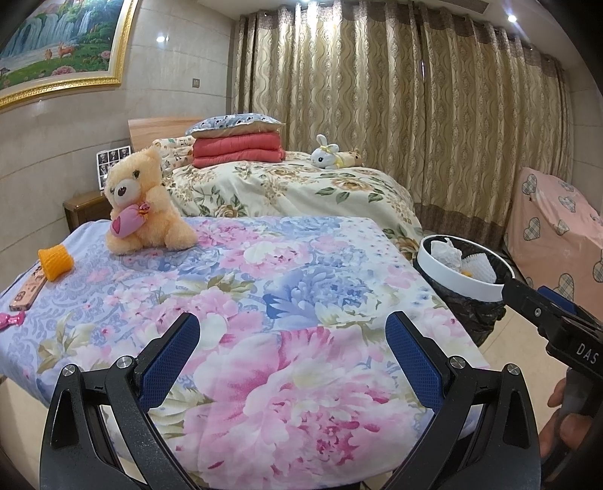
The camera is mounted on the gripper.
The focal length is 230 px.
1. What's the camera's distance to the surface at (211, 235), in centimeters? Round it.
47 centimeters.
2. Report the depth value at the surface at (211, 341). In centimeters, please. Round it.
22 centimeters.
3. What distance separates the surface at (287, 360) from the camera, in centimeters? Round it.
20 centimeters.
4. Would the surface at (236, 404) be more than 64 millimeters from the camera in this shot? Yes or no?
Yes.
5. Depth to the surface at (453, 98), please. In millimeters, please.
1237 millimeters.
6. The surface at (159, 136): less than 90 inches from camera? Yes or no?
Yes.
